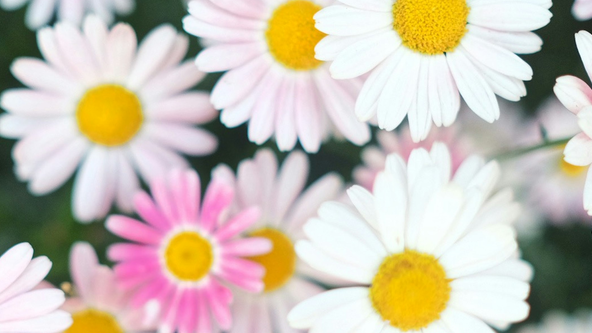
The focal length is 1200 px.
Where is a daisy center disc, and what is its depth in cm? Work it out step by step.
Location: (409, 290)
Opposite edges: (382, 318), (437, 259)
Size in pixels = sqrt((437 - 382)^2 + (318 - 259)^2) = 81 px
Real size ≈ 1.3 cm
Depth = focal length * real size / size in pixels = 1200 * 1.3 / 81 = 19.3 cm
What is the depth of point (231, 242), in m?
0.22
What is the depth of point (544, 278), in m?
0.30
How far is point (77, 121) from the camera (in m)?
0.23
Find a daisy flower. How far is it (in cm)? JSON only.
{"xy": [416, 277], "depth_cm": 19.9}
